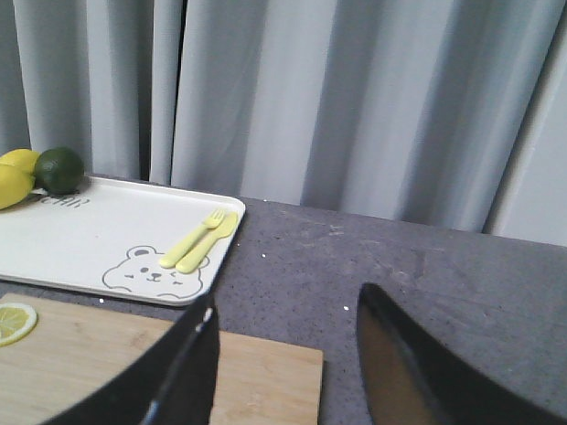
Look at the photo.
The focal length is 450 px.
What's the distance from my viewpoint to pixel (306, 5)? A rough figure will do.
About 63 centimetres
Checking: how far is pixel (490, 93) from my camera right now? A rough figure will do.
About 67 centimetres
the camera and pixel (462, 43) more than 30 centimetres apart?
Yes
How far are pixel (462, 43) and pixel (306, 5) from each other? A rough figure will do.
About 23 centimetres
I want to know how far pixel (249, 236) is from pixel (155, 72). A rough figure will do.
About 29 centimetres
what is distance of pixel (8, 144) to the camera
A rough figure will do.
About 80 centimetres
